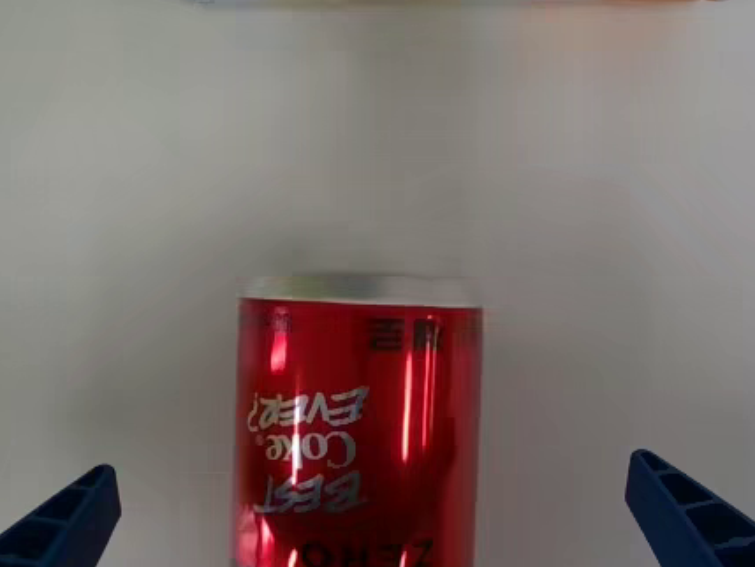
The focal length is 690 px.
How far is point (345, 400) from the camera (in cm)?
12.5
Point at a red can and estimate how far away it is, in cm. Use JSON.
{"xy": [354, 493], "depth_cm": 12.5}
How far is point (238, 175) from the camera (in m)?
0.182
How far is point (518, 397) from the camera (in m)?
0.175
